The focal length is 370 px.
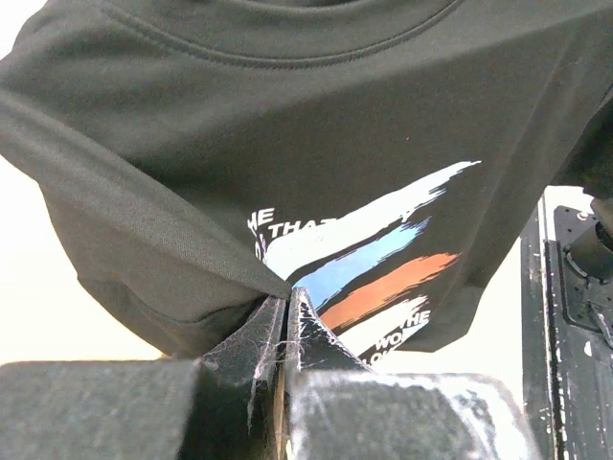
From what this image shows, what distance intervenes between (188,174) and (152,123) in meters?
0.024

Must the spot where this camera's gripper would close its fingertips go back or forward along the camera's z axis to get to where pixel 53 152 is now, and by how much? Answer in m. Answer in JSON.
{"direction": "back", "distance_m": 0.022}

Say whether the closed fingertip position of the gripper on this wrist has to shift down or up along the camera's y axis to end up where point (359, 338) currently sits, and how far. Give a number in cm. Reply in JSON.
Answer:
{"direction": "down", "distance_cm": 7.2}

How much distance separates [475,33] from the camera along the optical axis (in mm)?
171

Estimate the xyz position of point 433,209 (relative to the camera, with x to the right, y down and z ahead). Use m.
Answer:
(0.079, -0.015, 0.240)

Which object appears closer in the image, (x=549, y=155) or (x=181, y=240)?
(x=181, y=240)

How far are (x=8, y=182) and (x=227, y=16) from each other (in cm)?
51.0

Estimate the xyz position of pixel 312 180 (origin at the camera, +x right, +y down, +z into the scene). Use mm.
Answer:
(1, -26, 184)

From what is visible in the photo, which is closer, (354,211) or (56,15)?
(56,15)

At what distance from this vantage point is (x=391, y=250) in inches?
10.03

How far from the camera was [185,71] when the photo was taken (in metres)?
0.144

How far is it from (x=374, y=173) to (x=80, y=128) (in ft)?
0.441

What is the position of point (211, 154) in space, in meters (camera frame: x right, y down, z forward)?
(-0.042, -0.033, 0.155)

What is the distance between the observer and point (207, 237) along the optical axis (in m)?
0.129

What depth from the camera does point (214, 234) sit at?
131 millimetres

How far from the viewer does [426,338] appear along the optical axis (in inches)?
16.09

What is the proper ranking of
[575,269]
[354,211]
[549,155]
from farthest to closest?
[575,269] > [549,155] > [354,211]

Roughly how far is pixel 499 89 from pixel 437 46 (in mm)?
50

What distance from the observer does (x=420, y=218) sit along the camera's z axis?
0.242 meters

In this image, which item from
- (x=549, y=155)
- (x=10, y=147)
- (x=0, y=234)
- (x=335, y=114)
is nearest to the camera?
(x=10, y=147)

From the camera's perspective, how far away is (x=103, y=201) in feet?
0.411

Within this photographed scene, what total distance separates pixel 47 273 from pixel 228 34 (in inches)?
15.79

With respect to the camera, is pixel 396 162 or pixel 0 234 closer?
pixel 396 162

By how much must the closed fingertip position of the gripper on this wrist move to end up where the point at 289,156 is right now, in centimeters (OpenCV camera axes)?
(-0.2, -6.0, 2.2)

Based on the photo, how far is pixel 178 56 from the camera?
5.59 inches

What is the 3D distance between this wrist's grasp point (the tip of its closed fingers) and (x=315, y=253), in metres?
0.071

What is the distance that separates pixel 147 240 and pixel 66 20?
0.286 ft
